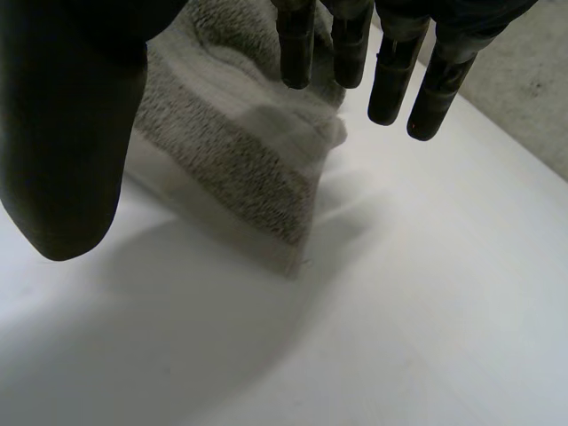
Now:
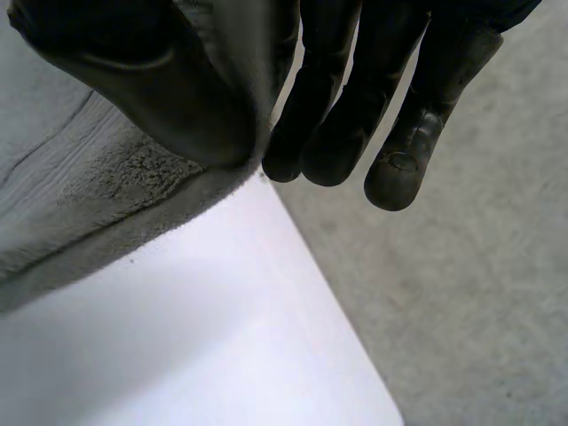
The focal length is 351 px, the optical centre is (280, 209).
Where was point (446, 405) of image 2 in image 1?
out of view
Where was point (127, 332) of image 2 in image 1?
[351, 242]
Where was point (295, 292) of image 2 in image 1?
[519, 181]
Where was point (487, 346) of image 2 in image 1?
out of view
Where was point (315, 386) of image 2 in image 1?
out of view
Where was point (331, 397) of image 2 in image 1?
out of view
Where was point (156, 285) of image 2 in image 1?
[359, 182]
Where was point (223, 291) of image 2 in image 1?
[438, 185]
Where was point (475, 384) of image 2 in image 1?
out of view
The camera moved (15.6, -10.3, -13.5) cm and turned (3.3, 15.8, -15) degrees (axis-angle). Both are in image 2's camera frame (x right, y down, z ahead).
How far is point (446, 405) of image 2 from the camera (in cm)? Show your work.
Same point in image 1: out of view, so can't triangulate
Depth by eye ≈ 68.5 cm
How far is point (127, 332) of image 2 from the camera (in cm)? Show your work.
Same point in image 1: (351, 242)
Lens distortion: small
With the camera's turn undone = (351, 242) rotated by (-3.3, -15.8, 15) degrees = (241, 266)
Disparity in x = 241 - 127 = 114 px
Pixels from centre = 241 - 280 = -39 px
Depth = (focal length × move right - pixels from centre × move ahead) / disparity = (351 × 15.6 - (-39) × (-13.5)) / 114 = (5475.6 - 526.5) / 114 = 4949.1 / 114 = 43.4 cm
